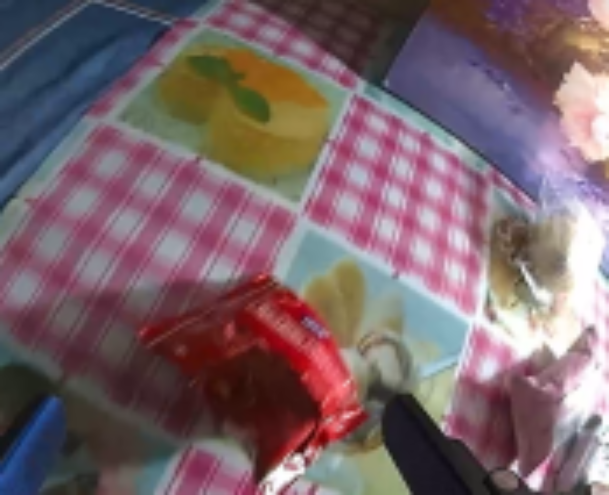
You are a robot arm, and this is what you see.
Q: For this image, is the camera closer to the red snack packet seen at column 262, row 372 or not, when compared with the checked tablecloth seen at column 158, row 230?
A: yes
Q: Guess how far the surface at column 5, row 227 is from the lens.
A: 15.4 cm
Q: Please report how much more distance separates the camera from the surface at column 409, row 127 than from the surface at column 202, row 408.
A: 12.2 cm
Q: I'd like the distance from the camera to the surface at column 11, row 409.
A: 12.5 cm
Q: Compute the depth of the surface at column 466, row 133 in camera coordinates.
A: 29.0 cm
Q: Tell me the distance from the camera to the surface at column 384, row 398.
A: 18.8 cm
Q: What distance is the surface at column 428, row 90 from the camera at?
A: 27.8 cm
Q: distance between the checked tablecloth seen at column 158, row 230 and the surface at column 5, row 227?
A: 7.9 cm
